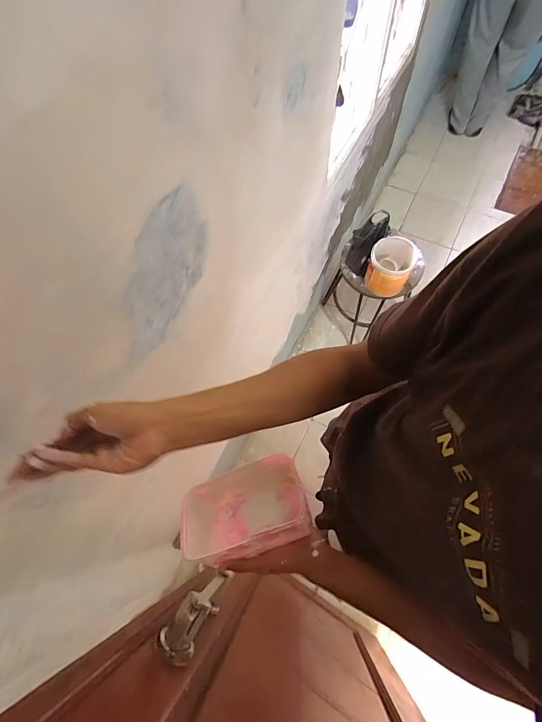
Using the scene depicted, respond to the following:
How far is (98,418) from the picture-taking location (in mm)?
371

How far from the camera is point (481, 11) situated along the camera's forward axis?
1.826m

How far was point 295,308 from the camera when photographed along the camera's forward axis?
5.088 ft

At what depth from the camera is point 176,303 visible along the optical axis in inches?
24.71

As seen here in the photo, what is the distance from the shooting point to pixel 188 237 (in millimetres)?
580

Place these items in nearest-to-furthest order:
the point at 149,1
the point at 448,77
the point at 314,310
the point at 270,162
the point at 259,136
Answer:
the point at 149,1 → the point at 259,136 → the point at 270,162 → the point at 314,310 → the point at 448,77

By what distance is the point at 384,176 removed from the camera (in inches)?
84.52

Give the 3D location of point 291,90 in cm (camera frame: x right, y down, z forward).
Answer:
(4.0, -53.2, 69.3)

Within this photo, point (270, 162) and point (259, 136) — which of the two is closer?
point (259, 136)

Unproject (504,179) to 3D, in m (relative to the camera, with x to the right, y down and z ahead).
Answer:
(1.445, -1.127, 2.190)

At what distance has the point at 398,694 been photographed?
32.33 inches

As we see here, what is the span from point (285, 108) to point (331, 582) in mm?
868

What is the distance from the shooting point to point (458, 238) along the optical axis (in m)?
2.102

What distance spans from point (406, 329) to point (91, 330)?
42.4 cm

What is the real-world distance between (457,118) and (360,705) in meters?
2.838

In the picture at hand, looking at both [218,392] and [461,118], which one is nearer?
[218,392]

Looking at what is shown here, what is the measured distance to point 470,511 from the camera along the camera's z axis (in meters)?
0.283

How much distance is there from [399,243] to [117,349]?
107.5 cm

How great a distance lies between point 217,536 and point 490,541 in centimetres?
40.9

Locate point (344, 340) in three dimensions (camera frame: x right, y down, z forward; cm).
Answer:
(39.4, -11.0, 188.4)

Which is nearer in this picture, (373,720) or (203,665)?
(203,665)

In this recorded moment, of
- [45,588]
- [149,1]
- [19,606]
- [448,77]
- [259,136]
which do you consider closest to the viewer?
[149,1]

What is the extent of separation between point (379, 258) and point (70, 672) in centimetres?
130.7
